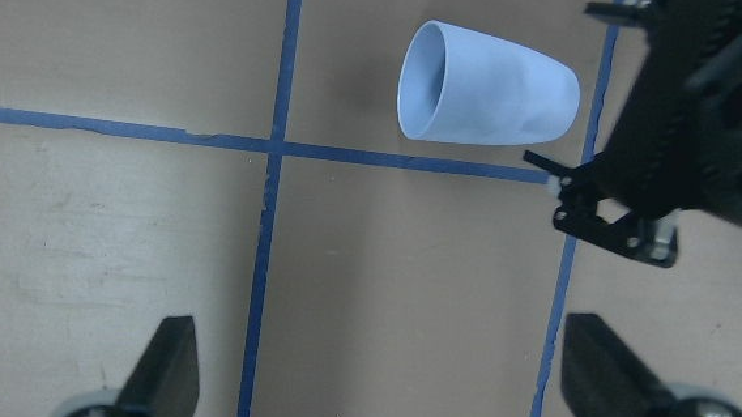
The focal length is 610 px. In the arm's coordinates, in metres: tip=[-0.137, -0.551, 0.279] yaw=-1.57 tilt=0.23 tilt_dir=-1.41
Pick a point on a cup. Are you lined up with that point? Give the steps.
Cup: at (473, 88)
Going straight down, the gripper lands at: (269, 169)
Error right in the picture: about 0.120 m
Error up in the picture: about 0.056 m
Picture right, in the arm's axes = (cos(yaw), sin(yaw)) = (cos(-1.57), sin(-1.57)) = (0.001, -1.000)
Picture up, in the arm's axes = (-sin(yaw), cos(yaw)) = (1.000, 0.001)
Move = error right * picture right + error up * picture up = 0.120 * (0.001, -1.000) + 0.056 * (1.000, 0.001) = (0.056, -0.120) m
Goal = tip + move = (-0.137, -0.551) + (0.056, -0.120) = (-0.081, -0.671) m
Length of the move = sqrt(0.056^2 + (-0.120)^2) = 0.132 m
Lined up (within 0.02 m)? 0.132 >= 0.02, so no
